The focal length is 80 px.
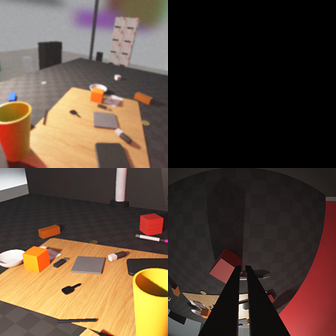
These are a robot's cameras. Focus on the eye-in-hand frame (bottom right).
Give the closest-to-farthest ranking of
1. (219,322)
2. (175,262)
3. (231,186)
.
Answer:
(219,322) < (231,186) < (175,262)

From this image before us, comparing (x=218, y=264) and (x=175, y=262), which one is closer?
(x=218, y=264)

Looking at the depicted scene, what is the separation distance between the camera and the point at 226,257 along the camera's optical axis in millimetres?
156

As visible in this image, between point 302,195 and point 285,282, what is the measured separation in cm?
27.5

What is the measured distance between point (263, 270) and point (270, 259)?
3.9 centimetres

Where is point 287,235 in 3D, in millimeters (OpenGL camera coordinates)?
(91, 40, -190)

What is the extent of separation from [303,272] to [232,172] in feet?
1.180

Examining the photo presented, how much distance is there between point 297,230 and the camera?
0.187 meters

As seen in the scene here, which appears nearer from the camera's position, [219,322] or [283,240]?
[219,322]

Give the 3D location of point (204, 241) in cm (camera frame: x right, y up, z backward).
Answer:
(-11.2, 2.5, -17.3)

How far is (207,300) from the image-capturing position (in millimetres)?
278

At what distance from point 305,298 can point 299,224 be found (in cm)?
41.6

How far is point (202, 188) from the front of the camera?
0.386 feet

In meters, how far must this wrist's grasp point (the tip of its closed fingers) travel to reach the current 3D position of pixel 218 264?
0.060

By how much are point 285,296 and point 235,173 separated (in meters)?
0.453

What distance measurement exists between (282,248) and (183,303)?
0.613 meters

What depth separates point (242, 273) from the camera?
225 millimetres

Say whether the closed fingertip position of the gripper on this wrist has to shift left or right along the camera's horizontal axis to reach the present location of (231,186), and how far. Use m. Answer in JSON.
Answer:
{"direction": "left", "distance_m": 0.026}

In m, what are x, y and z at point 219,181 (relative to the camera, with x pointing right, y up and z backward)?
(-0.063, 0.150, -0.118)

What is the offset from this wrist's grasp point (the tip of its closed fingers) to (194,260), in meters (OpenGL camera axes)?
(-0.152, -0.004, -0.076)

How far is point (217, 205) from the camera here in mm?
142

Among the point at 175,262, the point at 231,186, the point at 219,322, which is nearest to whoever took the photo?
the point at 219,322

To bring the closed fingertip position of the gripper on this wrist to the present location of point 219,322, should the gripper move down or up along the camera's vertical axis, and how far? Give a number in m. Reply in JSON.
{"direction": "down", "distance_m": 0.026}

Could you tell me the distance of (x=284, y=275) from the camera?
0.248 m

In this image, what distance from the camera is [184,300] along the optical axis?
11.33 inches

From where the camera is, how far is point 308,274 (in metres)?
0.369
